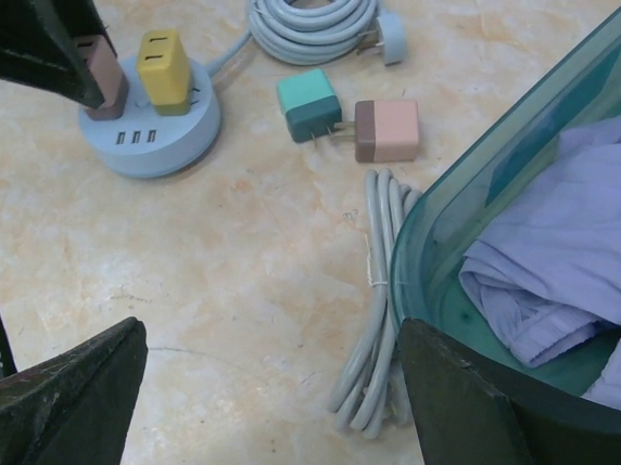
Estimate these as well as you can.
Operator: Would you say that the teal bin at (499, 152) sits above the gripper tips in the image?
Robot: Yes.
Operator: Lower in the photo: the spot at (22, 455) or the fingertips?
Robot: The spot at (22, 455).
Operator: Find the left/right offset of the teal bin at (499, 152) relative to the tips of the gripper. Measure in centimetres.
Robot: right: 12
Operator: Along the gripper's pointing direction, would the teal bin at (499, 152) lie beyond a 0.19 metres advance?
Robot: No.
